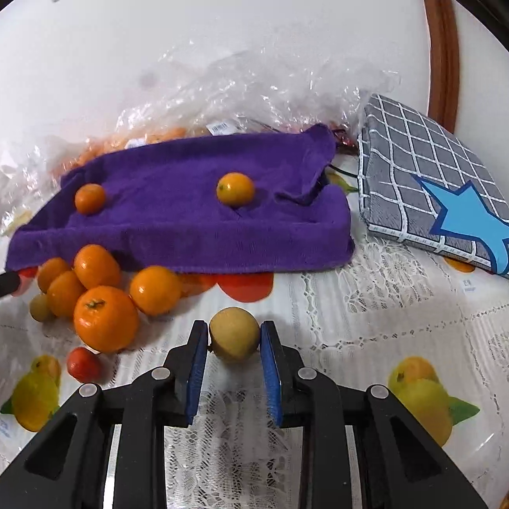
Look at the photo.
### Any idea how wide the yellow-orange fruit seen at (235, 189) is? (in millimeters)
Around 35 millimeters, I'd say.

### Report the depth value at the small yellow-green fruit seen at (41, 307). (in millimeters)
About 147 millimeters.

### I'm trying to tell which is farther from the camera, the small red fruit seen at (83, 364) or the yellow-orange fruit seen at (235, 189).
Probably the yellow-orange fruit.

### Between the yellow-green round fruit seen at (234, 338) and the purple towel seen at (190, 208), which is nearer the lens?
The yellow-green round fruit, I think.

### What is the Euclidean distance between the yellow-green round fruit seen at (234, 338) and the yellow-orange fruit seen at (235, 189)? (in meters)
About 0.138 meters.

